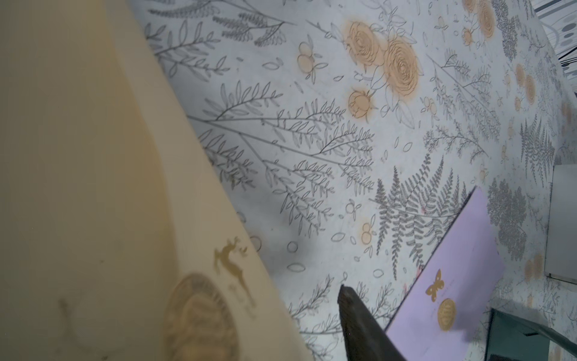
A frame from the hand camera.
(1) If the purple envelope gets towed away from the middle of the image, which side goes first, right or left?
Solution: right
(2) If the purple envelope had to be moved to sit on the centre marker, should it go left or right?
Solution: left
